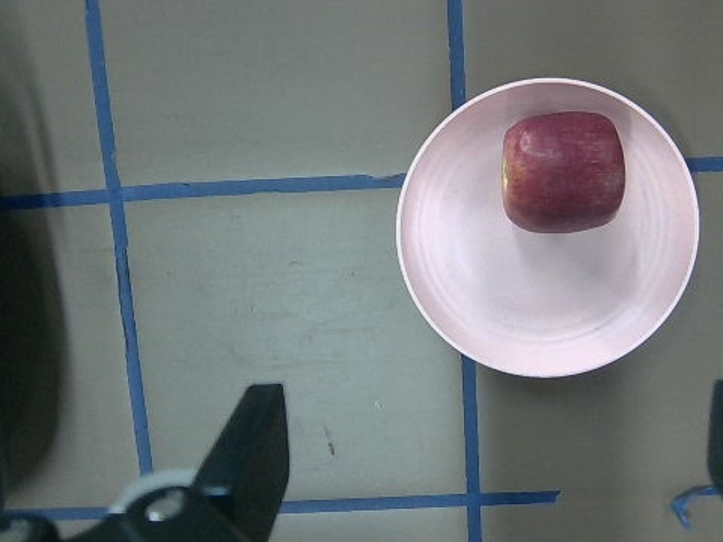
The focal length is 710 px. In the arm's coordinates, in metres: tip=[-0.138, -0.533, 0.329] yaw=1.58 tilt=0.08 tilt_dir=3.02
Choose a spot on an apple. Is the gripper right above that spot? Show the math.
Apple: pixel (562, 166)
Going straight down, the gripper lands at: (469, 228)
Gap right in the picture ≈ 0.050 m
Gap up in the picture ≈ 0.044 m
Picture right, in the arm's axes = (cos(yaw), sin(yaw)) = (cos(1.58), sin(1.58)) = (-0.009, 1.000)
Picture up, in the arm's axes = (-sin(yaw), cos(yaw)) = (-1.000, -0.009)
Move = gap right × picture right + gap up × picture up = 0.050 × (-0.009, 1.000) + 0.044 × (-1.000, -0.009) = (-0.044, 0.050) m
New position = tip + move = (-0.138, -0.533) + (-0.044, 0.050) = (-0.182, -0.483) m
Length of the move = √((-0.044)² + 0.050²) = 0.067 m
Lined up (within 0.02 m)? 0.067 ≥ 0.02, so no
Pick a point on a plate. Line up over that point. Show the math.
Plate: pixel (532, 304)
Going straight down, the gripper lands at: (469, 228)
Gap right in the picture ≈ 0.043 m
Gap up in the picture ≈ -0.054 m
Picture right, in the arm's axes = (cos(yaw), sin(yaw)) = (cos(1.58), sin(1.58)) = (-0.009, 1.000)
Picture up, in the arm's axes = (-sin(yaw), cos(yaw)) = (-1.000, -0.009)
Move = gap right × picture right + gap up × picture up = 0.043 × (-0.009, 1.000) + (-0.054) × (-1.000, -0.009) = (0.054, 0.043) m
New position = tip + move = (-0.138, -0.533) + (0.054, 0.043) = (-0.084, -0.490) m
Length of the move = √(0.054² + 0.043²) = 0.069 m
Lined up already (within 0.02 m)? 0.069 ≥ 0.02, so no
